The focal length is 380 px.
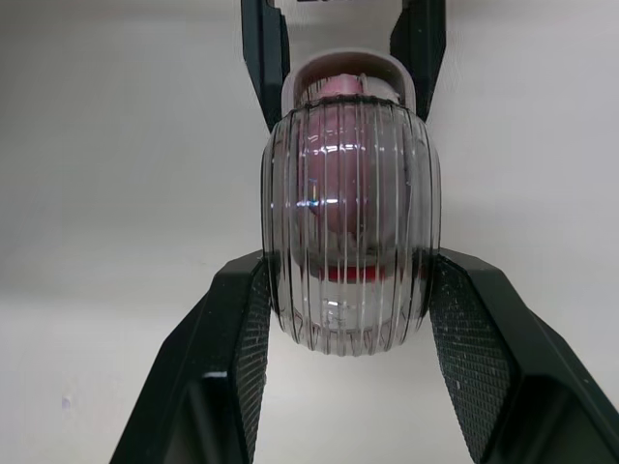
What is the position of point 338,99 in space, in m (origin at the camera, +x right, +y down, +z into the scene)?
(0.007, -0.033, 0.092)

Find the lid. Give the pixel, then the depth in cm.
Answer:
[349,184], 8.2 cm

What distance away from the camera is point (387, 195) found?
0.083m

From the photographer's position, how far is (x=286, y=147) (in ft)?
0.291

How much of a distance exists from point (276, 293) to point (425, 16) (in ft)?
0.314

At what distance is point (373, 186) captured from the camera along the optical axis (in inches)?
3.25

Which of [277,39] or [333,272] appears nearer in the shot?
[333,272]

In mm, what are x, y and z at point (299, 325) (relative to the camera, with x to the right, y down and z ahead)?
(-3, 23, 93)

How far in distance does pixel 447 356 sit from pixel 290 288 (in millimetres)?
39

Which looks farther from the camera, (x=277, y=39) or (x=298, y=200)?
(x=277, y=39)

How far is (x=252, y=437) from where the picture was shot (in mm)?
70

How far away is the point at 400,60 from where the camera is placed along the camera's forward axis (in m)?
0.120

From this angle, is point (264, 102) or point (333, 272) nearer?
point (333, 272)

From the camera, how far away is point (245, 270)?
0.262ft

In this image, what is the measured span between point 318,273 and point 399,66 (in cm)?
6.4

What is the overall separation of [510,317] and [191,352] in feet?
0.176

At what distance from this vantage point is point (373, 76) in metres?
0.107

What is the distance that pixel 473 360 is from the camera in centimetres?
7.0
